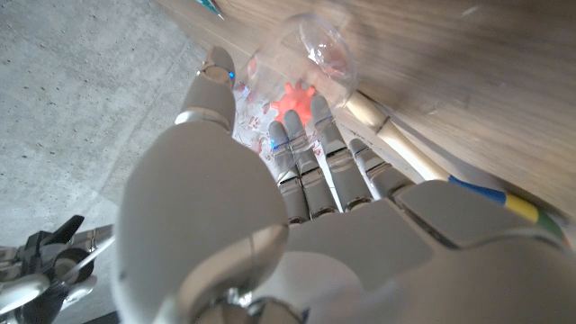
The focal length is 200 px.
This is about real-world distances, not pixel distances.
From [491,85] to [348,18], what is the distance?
0.250 feet

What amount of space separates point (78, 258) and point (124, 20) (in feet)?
2.28

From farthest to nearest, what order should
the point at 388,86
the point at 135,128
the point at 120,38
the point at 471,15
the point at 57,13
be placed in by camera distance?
1. the point at 135,128
2. the point at 120,38
3. the point at 57,13
4. the point at 388,86
5. the point at 471,15

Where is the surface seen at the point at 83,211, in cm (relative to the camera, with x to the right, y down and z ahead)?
(-82.2, 16.8, 82.1)

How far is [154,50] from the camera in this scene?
68.7 centimetres

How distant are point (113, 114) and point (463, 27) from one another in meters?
0.93

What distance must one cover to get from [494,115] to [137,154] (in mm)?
1034

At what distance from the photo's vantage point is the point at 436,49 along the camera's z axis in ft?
0.31

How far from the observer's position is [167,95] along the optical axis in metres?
0.80

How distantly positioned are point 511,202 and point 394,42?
13.6cm

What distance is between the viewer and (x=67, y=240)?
0.694 ft

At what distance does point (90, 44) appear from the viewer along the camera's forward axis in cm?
57.8

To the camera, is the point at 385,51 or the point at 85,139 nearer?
the point at 385,51

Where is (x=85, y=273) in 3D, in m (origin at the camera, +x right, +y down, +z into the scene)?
(-0.189, 0.093, 0.191)

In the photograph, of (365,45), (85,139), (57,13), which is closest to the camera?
(365,45)

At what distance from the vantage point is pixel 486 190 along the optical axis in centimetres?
15.4

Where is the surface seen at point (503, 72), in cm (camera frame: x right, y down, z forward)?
(9.0, -3.6, 8.2)

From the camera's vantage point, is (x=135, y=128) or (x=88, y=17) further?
(x=135, y=128)

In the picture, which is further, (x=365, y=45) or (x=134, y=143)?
(x=134, y=143)

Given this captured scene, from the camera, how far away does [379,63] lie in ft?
0.43

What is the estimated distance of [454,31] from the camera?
0.08m

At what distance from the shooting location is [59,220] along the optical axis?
2.558 ft

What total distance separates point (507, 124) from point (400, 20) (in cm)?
7.5
